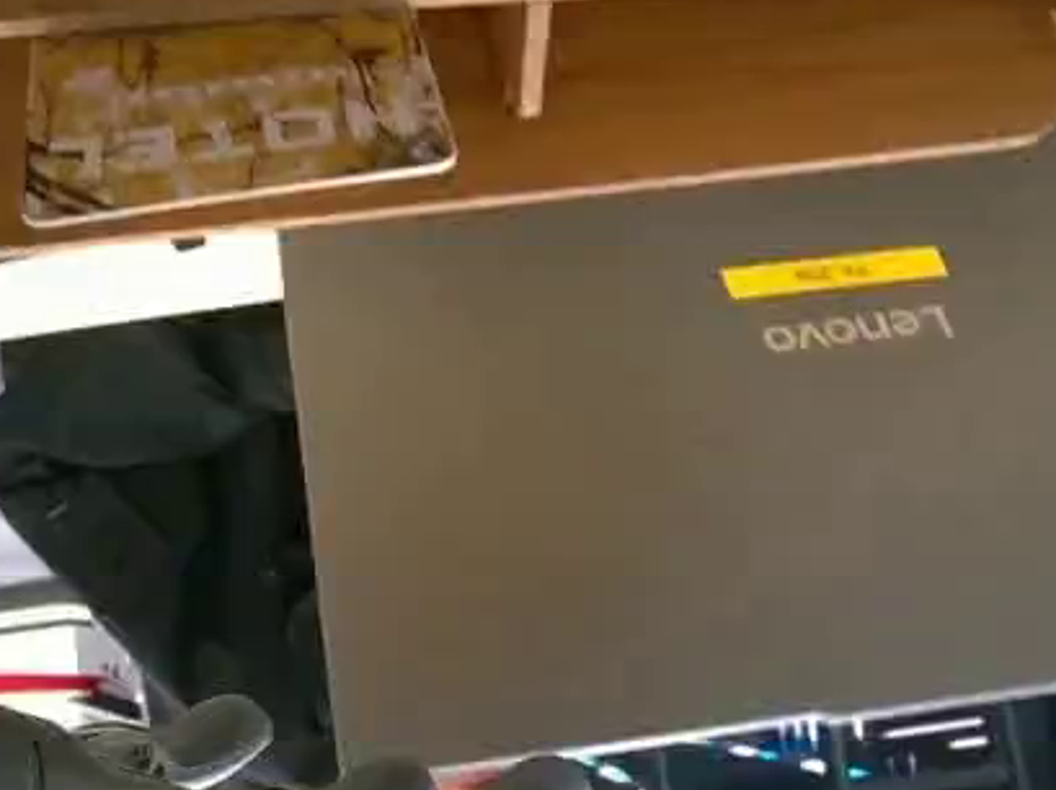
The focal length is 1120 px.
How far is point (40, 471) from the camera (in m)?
0.889
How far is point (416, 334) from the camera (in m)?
0.348
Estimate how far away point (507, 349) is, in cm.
34.5
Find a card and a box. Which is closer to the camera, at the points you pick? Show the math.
Card: pixel (238, 112), depth ≈ 14.3 cm
Box: pixel (750, 96), depth ≈ 18.2 cm
Compare the depths: 14.3 < 18.2
Closer: card
